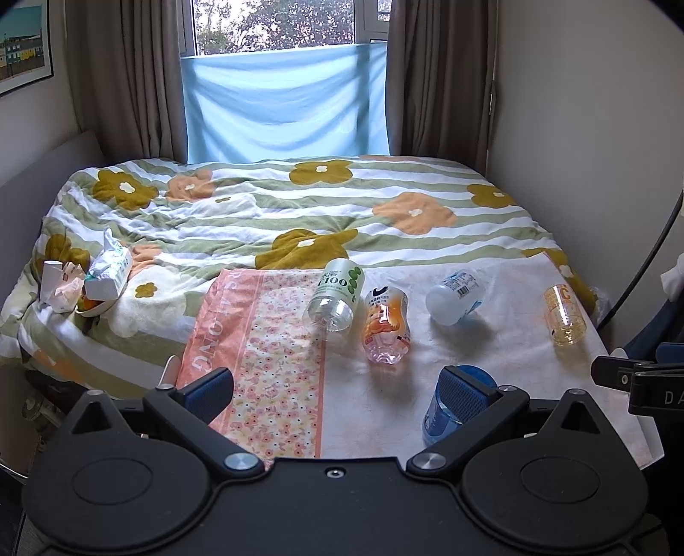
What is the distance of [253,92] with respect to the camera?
1389mm

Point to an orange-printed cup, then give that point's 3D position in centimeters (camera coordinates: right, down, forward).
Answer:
(384, 324), at (5.7, 3.3, 36.7)

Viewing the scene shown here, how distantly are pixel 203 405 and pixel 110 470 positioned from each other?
61 mm

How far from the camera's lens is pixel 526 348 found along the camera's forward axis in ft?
1.31

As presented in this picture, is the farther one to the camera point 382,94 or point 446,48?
point 382,94

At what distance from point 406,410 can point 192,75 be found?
180.4cm

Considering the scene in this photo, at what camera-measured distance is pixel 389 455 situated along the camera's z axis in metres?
0.31

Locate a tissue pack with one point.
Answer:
(107,273)

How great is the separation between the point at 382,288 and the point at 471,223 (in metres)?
0.71

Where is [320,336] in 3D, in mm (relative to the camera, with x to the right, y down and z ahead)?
(-21, 54, 429)

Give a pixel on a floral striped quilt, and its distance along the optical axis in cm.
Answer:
[299,205], 109.0 cm

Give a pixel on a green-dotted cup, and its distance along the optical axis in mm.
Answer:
(336, 294), 403 mm

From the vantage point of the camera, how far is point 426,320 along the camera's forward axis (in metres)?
0.45

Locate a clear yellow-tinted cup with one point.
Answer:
[564, 314]

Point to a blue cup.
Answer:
[444, 417]

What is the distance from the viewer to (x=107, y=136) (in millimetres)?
1228

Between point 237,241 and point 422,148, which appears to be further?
point 422,148

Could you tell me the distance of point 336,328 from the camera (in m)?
0.41

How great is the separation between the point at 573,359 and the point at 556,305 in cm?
8.9

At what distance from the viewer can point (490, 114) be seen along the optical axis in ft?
4.26

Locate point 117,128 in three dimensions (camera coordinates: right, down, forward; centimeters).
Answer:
(-115.6, -89.0, 122.0)

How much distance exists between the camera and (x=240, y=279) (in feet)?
1.68

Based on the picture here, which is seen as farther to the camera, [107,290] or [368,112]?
[368,112]
